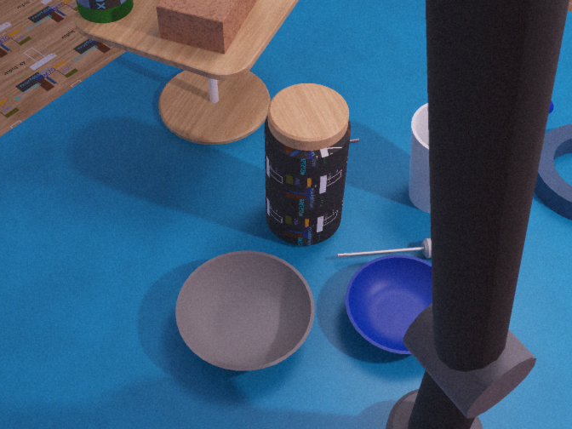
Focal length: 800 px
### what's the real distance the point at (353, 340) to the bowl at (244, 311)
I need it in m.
It comes to 0.10 m.

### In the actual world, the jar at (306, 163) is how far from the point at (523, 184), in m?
Somewhere around 0.36 m.

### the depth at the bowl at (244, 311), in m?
Maybe 0.72 m.

